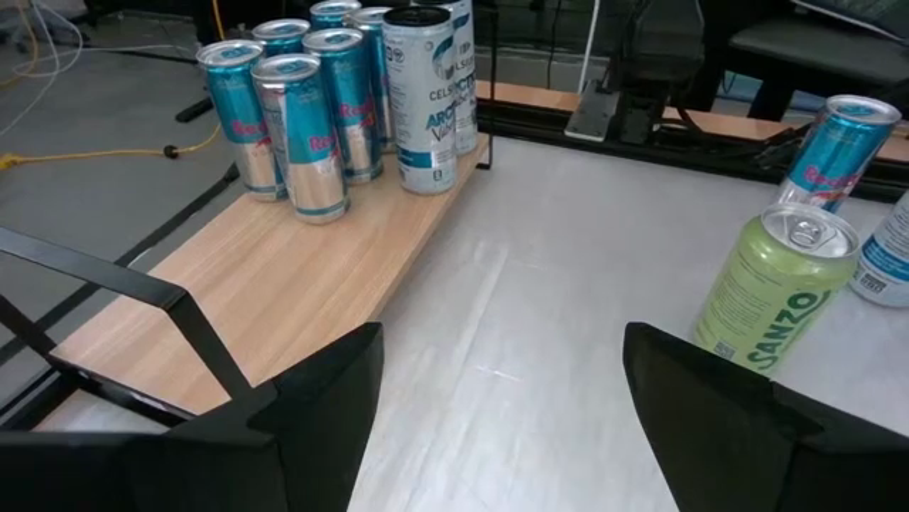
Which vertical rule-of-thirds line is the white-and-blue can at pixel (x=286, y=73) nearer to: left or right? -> Left.
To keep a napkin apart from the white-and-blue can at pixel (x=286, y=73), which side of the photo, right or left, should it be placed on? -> Right.
